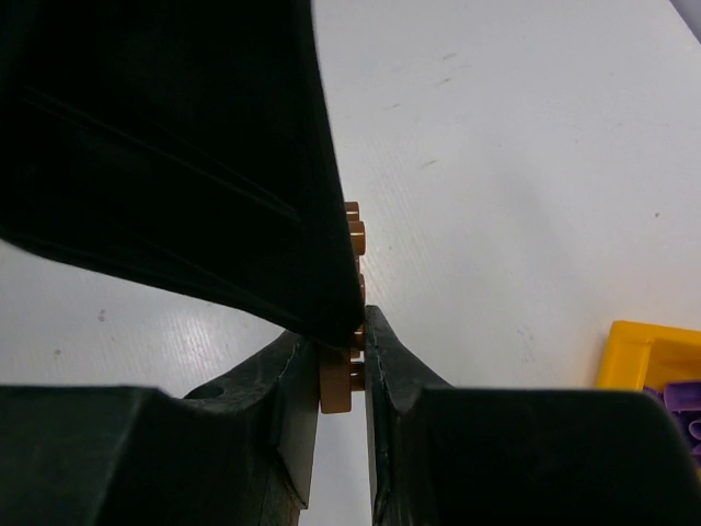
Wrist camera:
Find the distance between the spot at (606, 374) and the camera. [mm] Return JSON. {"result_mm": 313}
Find the distance between the spot at (87, 255) and the camera. [mm] Return JSON. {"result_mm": 75}
Find the distance between the spot at (153, 31) and the camera. [mm] Return JSON. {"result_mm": 67}
Find the distance between the spot at (628, 221) and the camera. [mm] Return JSON. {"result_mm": 374}
Find the distance between the spot at (202, 84) and the camera. [mm] Return JSON. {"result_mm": 71}
Find the distance between the spot at (479, 119) and the camera. [mm] Return JSON. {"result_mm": 393}
Quick one: depth of the spot at (401, 289)? [mm] Return JSON. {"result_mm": 351}
Estimate the true distance between the spot at (401, 289) and the spot at (202, 84). [mm] Return JSON. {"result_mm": 290}
